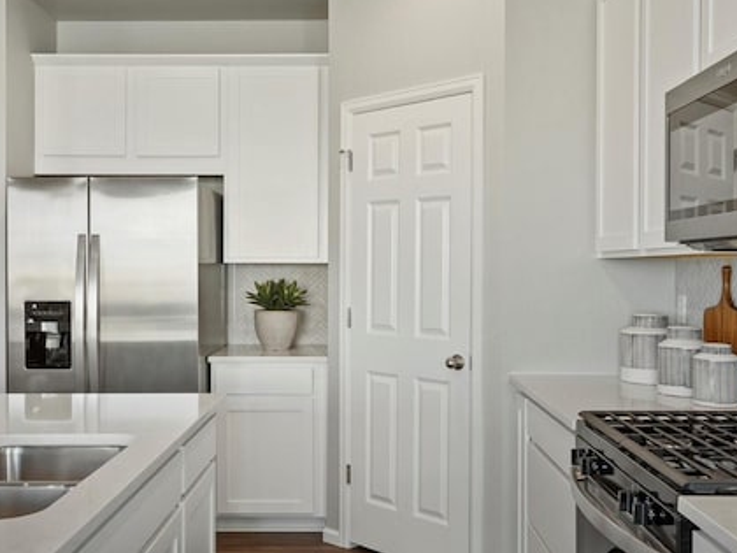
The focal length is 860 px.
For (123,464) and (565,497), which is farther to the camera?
(565,497)

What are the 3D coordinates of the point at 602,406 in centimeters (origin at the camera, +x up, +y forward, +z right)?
(-40, 264, 72)

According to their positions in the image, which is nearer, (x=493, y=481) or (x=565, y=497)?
(x=565, y=497)

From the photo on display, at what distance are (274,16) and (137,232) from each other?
5.15 feet

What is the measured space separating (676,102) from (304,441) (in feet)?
8.55

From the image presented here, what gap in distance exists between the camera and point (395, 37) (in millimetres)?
3788

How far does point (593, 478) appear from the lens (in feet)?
6.96

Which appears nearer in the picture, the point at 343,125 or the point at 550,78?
the point at 550,78

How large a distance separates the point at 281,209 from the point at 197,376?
0.98 meters

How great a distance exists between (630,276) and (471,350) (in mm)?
688

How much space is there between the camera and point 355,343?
3.98 meters

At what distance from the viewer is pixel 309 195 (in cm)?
442

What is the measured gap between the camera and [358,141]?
3.96 metres

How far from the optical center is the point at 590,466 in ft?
7.05

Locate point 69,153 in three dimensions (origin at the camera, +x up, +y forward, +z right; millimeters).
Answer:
(644, 4449, -1568)

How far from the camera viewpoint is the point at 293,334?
15.0ft

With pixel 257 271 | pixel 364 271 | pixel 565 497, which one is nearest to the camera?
pixel 565 497

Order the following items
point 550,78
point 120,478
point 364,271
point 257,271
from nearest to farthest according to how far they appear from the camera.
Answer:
point 120,478 → point 550,78 → point 364,271 → point 257,271

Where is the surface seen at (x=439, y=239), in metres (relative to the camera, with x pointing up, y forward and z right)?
(0.16, 3.60, 0.30)

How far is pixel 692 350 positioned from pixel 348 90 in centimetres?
203

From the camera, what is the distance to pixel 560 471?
8.70 feet

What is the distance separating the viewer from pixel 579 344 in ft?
11.1

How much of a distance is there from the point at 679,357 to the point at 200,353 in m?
2.26
